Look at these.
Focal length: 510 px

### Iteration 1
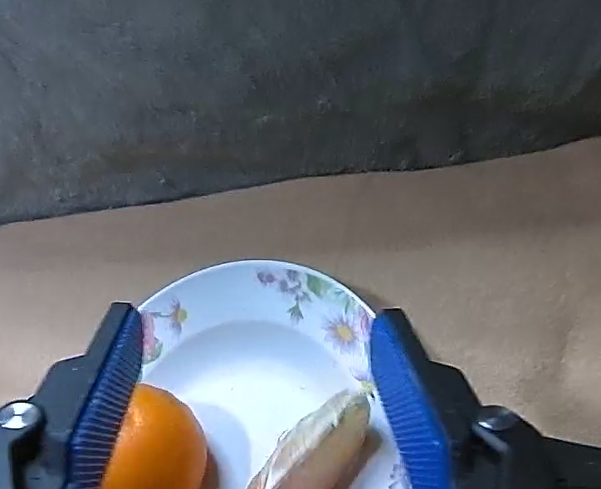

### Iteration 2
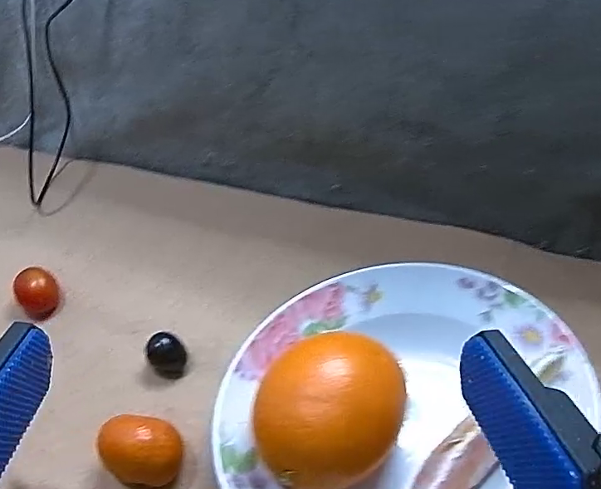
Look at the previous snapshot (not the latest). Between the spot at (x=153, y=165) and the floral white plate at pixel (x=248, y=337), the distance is 130 millimetres.
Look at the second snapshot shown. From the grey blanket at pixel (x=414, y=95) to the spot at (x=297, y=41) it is 77 millimetres.
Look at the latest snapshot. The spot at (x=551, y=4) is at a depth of 219 millimetres.
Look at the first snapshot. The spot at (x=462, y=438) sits 76 millimetres from the camera.
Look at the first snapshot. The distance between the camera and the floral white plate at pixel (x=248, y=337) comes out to 235 millimetres.
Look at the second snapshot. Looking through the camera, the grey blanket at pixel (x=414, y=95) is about 285 millimetres away.
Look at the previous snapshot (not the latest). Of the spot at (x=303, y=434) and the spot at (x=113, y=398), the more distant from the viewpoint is the spot at (x=303, y=434).
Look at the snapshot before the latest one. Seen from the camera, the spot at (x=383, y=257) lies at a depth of 242 millimetres.
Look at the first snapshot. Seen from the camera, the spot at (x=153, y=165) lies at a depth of 300 millimetres.
